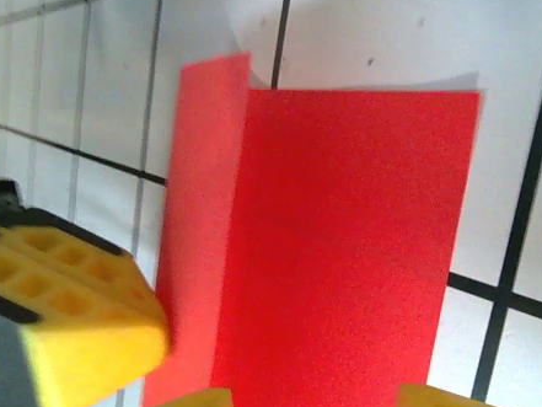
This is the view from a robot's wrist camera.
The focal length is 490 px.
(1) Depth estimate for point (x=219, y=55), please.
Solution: Looks like 0.212 m.
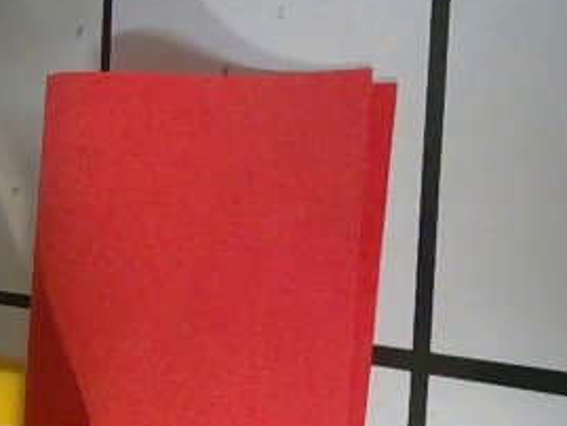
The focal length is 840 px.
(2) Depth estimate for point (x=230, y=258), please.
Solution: Looks like 0.175 m.
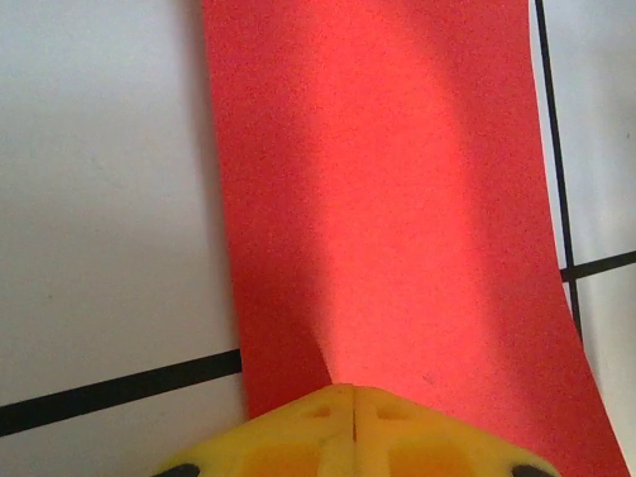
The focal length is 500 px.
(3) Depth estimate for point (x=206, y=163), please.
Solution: Looks like 0.085 m.
